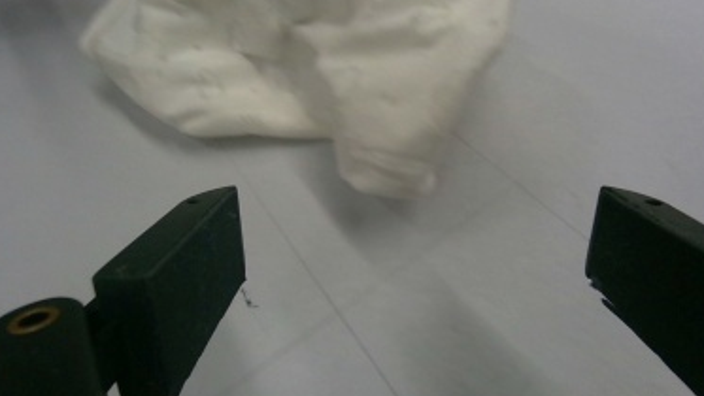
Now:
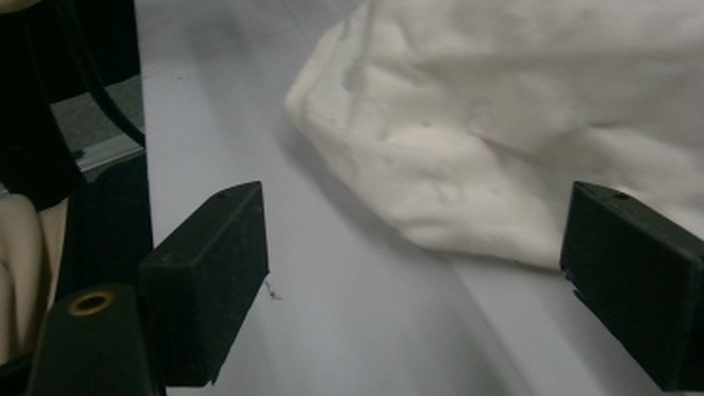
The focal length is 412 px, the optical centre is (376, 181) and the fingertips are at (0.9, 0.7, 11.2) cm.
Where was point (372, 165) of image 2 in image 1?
[150, 80]
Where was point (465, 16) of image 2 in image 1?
out of view
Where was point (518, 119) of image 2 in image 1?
[256, 30]
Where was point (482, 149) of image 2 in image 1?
[242, 62]
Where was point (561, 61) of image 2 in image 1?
out of view
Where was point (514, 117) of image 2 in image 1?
[253, 30]
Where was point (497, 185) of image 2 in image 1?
[255, 86]
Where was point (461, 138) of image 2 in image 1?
[226, 55]
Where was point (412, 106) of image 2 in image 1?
[182, 33]
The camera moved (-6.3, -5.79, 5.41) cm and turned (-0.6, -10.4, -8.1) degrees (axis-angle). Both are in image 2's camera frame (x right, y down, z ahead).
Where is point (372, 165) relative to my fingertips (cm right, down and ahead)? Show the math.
Same point in image 1: (150, 80)
Lens distortion: small
Corrected for the turn = (150, 80) rotated by (0.6, 10.4, 8.1) degrees = (254, 59)
Shift in x = 254 - 372 = -118 px
Pixels from centre = 254 - 376 = -122 px
Depth = (focal length * move right - pixels from centre * move ahead) / shift = (412 * (-6.3) - (-122) * 5.41) / (-118) = (-2595.6 - (-660.02)) / (-118) = -1935.58 / (-118) = 16.4 cm
Right of the camera = (x - centre x) * depth / focal length = (372 - 376) * 16.4 / 412 = -0.2 cm
Down from the camera = (y - centre y) * depth / focal length = (165 - 181) * 16.4 / 412 = -0.6 cm
Offset = (right, down, depth) - fingertips = (-0.2, -0.6, 16.4) - (0.9, 0.7, 11.2) = (-1.1, -1.3, 5.2) cm
If I closed now, would that point be between the fingertips? no
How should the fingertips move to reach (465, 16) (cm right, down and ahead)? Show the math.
Same point in image 1: out of view, so can't triangulate
Depth: about 14.8 cm
Right of the camera = (x - centre x) * depth / focal length = (465 - 376) * 14.8 / 412 = 3.2 cm
Down from the camera = (y - centre y) * depth / focal length = (16 - 181) * 14.8 / 412 = -5.9 cm
Offset = (right, down, depth) - fingertips = (3.2, -5.9, 14.8) - (0.9, 0.7, 11.2) = (2.3, -6.6, 3.6) cm
If I closed now, would that point be between the fingertips? no
